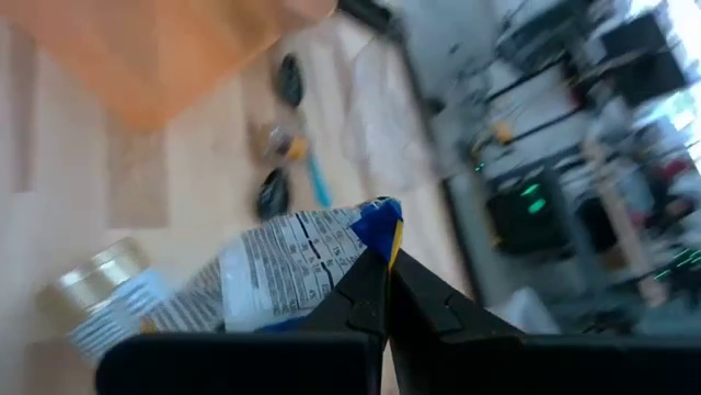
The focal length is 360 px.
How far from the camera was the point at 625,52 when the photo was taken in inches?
112.30

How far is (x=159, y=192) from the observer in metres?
0.31

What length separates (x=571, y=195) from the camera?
2.92 m

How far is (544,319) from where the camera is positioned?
1.393 feet

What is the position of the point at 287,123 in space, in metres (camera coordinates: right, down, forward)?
(-0.078, -0.095, 0.448)

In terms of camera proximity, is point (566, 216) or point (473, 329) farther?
point (566, 216)

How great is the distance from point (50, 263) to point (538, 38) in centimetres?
402.7

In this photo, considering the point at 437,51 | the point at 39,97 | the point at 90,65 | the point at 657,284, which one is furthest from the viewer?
the point at 437,51

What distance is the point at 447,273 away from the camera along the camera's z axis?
595 millimetres

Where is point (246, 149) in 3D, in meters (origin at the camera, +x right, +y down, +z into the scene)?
(-0.113, -0.054, 0.390)

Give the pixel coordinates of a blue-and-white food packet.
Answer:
(287, 267)

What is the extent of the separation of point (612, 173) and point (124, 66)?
132.00 inches

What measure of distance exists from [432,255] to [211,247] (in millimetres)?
369

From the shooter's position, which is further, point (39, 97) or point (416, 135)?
point (416, 135)

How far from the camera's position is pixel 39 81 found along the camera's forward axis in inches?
10.73

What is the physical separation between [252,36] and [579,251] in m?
3.05

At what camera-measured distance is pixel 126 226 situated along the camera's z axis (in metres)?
0.28

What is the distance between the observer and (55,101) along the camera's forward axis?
0.28 meters
